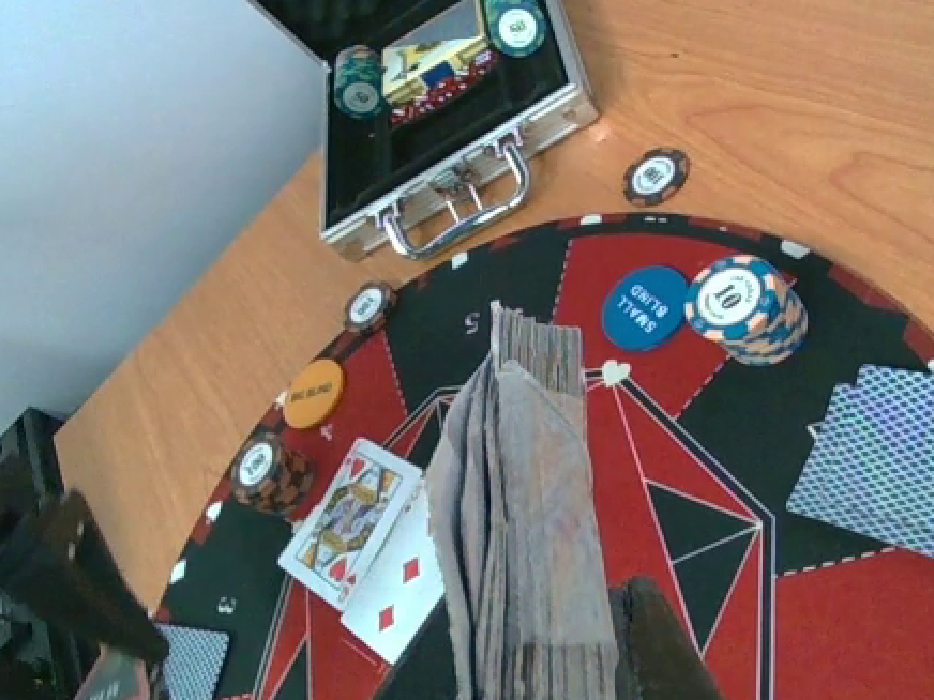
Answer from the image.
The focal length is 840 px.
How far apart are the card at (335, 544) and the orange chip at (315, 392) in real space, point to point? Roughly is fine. Looks like 11 cm.
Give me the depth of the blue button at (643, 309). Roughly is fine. 43 cm from the camera.
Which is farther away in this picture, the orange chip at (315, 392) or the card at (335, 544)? Probably the orange chip.
